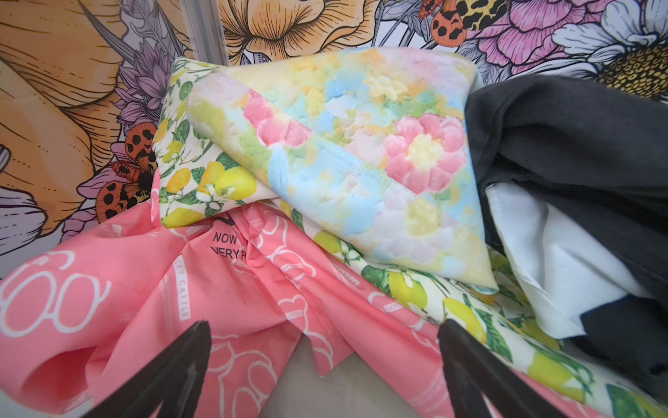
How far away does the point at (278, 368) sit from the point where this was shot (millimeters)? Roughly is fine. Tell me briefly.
Close to 162 mm.
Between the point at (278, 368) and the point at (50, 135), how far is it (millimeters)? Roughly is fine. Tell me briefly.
I'd say 285 mm.
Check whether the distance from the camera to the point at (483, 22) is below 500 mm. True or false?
true
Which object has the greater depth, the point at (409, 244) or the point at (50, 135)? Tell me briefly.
It's the point at (50, 135).
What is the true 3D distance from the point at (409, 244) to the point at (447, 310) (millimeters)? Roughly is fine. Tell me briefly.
41 mm
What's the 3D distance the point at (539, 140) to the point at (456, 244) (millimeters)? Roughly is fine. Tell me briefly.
Close to 72 mm.
